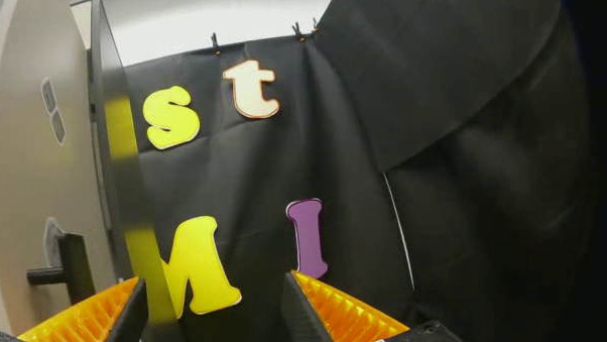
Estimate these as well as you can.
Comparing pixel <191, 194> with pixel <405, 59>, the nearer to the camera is pixel <191, 194>.
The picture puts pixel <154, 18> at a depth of 182.4 cm.
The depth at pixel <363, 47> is 135.4 cm.
